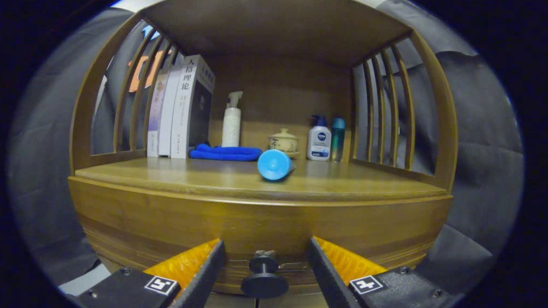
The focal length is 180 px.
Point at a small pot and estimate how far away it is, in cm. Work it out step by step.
Pixel: (283, 142)
Edge pixels: (269, 140), (298, 140)
Apparent span = 298 - 269 = 29 px
Actual span ≈ 7.2 cm
Depth = focal length · actual span / apparent span = 180 · 7.2 / 29 = 44.7 cm
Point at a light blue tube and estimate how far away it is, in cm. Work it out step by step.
Pixel: (276, 165)
Edge pixels: (261, 174), (286, 154)
Apparent span = √((286 - 261)² + (174 - 154)²) = 32 px
Actual span ≈ 3.3 cm
Depth = focal length · actual span / apparent span = 180 · 3.3 / 32 = 18.6 cm
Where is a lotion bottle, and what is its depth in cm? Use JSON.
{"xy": [232, 112], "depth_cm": 42.0}
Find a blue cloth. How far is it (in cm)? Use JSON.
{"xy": [218, 153], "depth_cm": 33.9}
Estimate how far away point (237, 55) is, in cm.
41.0
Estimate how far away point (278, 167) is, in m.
0.171
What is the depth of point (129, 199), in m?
0.122
